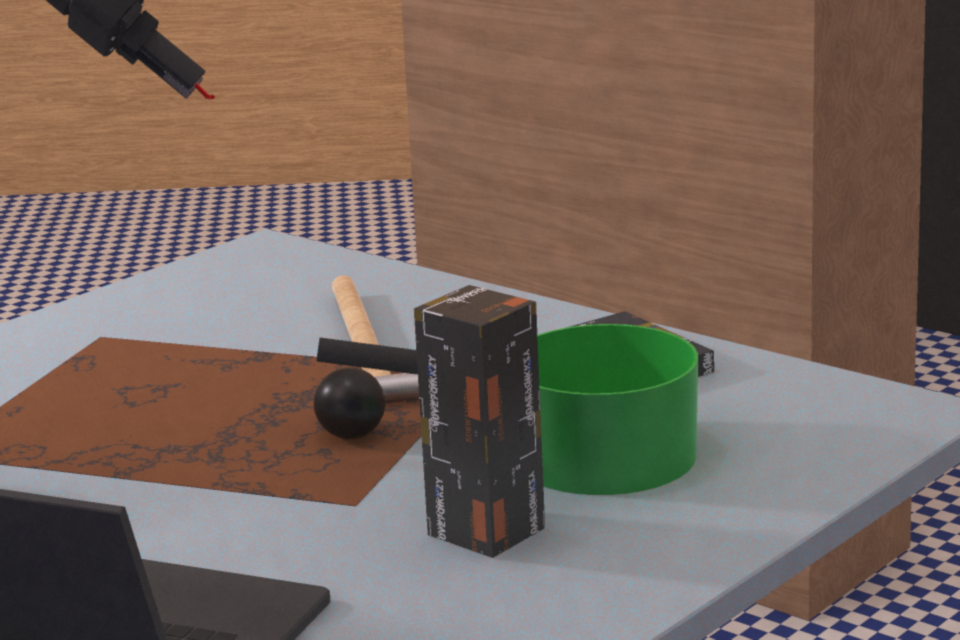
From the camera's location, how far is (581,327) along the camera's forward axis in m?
1.922

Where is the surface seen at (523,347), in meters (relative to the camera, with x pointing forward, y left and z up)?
(1.674, -0.035, -0.022)

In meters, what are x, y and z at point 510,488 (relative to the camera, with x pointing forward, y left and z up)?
(1.698, -0.025, -0.137)

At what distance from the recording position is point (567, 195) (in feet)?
10.617

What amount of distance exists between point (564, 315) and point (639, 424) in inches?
17.93

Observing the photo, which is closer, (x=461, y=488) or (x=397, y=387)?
(x=461, y=488)

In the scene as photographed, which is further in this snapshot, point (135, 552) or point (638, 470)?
point (638, 470)

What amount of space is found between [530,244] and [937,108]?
1.194m

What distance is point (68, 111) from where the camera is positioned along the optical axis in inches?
214.50

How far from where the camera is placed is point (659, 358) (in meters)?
1.909

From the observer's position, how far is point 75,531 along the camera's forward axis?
135.5 centimetres

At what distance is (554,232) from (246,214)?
6.950 ft

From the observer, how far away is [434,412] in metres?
1.693

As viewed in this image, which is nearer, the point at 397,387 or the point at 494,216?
the point at 397,387

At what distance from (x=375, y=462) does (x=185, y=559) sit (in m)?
0.231

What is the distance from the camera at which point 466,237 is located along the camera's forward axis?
340.9cm

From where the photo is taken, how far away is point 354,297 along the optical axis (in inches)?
87.86

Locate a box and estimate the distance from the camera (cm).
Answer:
[480,419], 166.0 cm
